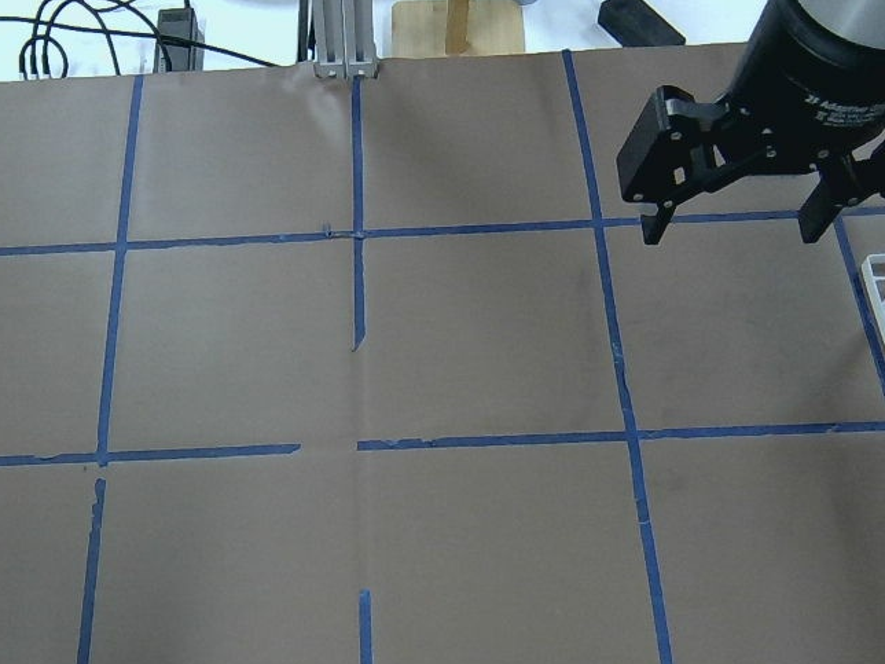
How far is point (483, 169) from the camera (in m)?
1.006
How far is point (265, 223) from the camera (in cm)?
99.3
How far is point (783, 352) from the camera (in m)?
0.902
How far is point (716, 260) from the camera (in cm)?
94.8
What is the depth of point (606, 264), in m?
0.949
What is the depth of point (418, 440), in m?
0.883
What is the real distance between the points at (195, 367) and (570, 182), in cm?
43.2
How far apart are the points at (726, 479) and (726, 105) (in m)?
0.452
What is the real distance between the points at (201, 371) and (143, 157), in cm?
28.2
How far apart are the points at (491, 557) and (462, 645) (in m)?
0.082
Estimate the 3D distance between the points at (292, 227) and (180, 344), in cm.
17.2
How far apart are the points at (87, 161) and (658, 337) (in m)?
0.629
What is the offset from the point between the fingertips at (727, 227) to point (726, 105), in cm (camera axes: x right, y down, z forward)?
-3.7, -3.8, -9.0
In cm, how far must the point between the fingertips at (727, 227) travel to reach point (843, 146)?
12.3
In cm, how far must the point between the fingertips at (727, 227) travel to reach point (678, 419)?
33.8
